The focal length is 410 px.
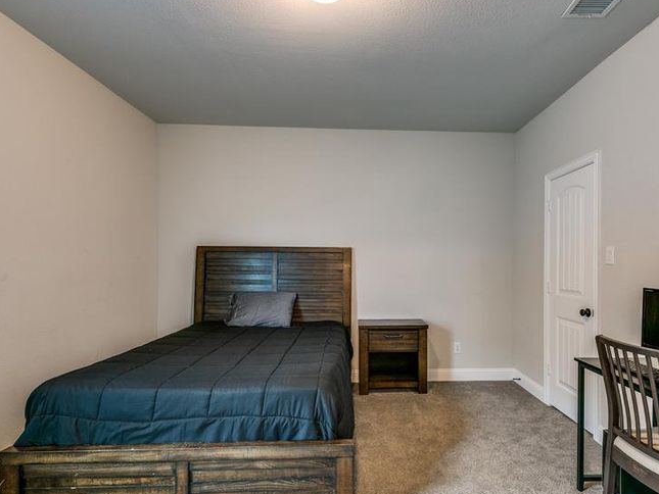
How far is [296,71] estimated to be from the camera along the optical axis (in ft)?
9.70

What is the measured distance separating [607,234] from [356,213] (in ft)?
7.54

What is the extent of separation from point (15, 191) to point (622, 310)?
370cm

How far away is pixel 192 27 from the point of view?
2469 mm

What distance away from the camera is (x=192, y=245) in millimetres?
4266

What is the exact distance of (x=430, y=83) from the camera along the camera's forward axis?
3.01m

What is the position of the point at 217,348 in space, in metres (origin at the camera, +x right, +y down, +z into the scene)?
(-0.72, 0.67, 2.77)

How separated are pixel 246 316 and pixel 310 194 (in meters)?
1.36

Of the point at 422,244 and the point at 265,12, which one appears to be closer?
the point at 265,12

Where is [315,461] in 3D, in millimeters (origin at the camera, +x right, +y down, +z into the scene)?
(-57, 961, 1809)

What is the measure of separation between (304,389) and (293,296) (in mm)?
2050

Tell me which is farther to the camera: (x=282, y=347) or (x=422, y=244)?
(x=422, y=244)

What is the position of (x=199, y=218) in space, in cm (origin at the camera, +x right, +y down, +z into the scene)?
(-127, -27, 427)

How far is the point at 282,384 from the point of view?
6.37 feet

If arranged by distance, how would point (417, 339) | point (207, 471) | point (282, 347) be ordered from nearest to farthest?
point (207, 471) < point (282, 347) < point (417, 339)

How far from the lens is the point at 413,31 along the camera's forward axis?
7.69ft

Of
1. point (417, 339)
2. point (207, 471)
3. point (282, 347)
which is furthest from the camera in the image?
point (417, 339)

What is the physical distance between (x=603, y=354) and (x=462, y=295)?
2429 millimetres

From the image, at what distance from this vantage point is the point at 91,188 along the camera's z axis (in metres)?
3.31

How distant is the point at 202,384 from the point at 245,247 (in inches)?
89.4

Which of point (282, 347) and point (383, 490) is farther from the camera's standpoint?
point (282, 347)

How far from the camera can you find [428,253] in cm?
413

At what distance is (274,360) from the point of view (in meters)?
2.39
